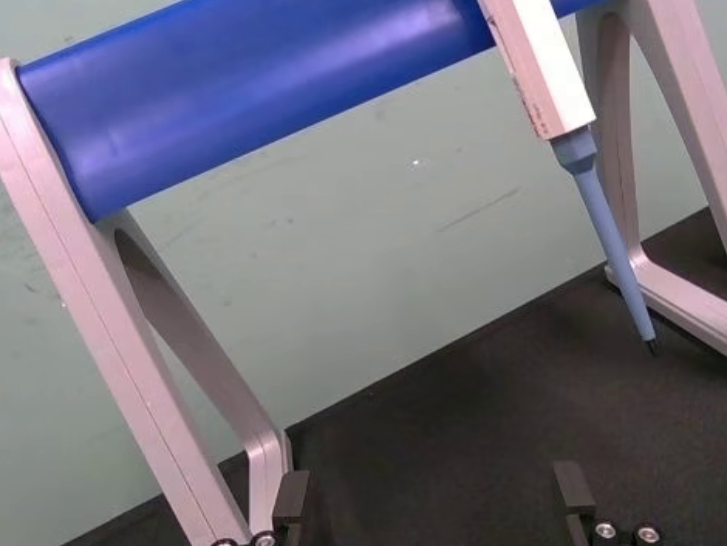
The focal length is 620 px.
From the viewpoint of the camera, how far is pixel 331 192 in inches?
26.10

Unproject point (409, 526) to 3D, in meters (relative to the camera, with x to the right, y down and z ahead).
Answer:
(0.023, 0.126, 0.307)

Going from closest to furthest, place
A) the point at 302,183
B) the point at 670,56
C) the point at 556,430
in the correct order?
the point at 670,56
the point at 556,430
the point at 302,183

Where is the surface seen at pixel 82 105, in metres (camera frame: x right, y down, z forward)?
(-0.119, -0.071, 0.268)

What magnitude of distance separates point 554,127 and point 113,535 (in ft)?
1.167

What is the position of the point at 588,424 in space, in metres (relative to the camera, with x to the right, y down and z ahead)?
(0.115, 0.077, 0.307)

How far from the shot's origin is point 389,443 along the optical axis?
370 millimetres

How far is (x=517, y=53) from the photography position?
232mm

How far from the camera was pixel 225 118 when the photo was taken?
26.5 cm

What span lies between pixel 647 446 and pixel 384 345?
0.464 m

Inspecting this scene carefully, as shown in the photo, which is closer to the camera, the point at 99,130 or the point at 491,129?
the point at 99,130

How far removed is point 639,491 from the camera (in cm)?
26.0

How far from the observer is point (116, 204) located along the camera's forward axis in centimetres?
27.3

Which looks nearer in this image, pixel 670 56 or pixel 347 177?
pixel 670 56

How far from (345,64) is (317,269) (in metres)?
0.436

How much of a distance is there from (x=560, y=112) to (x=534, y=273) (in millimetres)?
519

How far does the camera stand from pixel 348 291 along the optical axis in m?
0.701

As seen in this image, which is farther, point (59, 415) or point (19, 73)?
point (59, 415)

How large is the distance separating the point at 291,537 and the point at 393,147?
541 mm

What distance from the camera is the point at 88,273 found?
27.1 cm

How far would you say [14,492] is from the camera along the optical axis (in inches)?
28.70

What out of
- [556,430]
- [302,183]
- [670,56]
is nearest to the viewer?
[670,56]

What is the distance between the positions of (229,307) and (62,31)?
0.313 m
